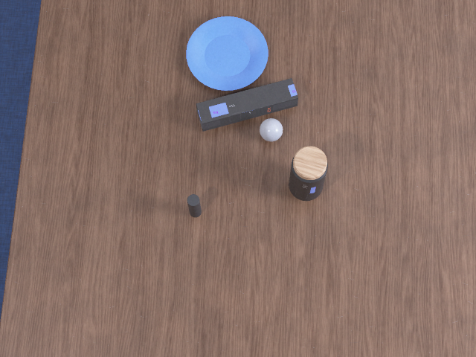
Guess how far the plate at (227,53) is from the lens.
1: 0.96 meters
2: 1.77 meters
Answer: 2
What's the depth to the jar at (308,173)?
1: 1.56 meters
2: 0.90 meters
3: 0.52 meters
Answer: 1
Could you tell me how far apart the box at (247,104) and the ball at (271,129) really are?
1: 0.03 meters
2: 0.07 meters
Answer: 2
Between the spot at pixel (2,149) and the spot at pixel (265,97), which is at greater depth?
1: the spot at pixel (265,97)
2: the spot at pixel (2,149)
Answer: 2
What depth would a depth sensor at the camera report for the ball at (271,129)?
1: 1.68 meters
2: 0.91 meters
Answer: 1
